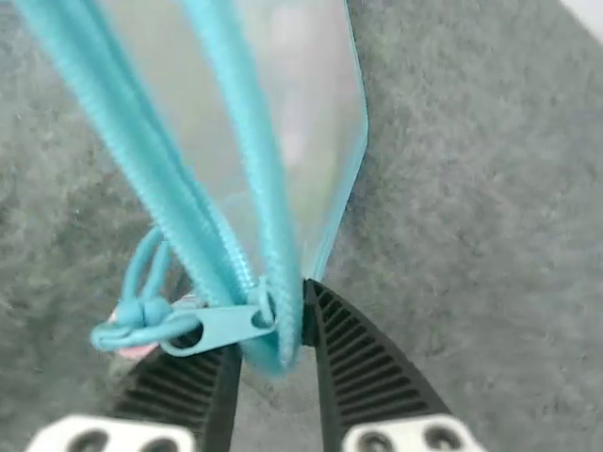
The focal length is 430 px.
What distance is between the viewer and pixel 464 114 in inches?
11.25

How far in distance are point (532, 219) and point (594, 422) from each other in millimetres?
130

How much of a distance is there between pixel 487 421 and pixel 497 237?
0.111 meters

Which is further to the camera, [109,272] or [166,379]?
[109,272]

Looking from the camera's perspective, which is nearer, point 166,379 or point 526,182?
point 166,379

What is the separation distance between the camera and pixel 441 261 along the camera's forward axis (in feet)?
0.872

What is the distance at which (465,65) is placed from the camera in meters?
0.292

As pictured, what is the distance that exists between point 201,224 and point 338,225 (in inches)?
6.28

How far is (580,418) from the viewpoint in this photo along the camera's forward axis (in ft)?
0.858

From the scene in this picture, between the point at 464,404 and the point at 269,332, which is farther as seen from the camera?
the point at 464,404

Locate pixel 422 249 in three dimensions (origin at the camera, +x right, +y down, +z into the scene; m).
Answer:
(0.078, 0.017, 0.265)

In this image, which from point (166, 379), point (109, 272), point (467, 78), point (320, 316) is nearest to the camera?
point (166, 379)

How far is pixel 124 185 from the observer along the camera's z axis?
9.65 inches

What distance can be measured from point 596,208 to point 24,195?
355 mm

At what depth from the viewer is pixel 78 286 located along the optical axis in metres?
0.231

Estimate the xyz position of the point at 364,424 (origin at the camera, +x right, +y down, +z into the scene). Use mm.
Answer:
(13, 38, 80)

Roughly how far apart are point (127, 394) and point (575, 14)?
0.382 meters

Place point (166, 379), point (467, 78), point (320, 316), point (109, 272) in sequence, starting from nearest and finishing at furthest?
1. point (166, 379)
2. point (320, 316)
3. point (109, 272)
4. point (467, 78)

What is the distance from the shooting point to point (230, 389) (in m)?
0.098

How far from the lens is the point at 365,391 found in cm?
8.8

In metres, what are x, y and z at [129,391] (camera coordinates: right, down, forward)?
(-0.033, 0.033, 0.084)

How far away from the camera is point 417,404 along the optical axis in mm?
83

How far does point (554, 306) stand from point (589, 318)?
0.025 meters
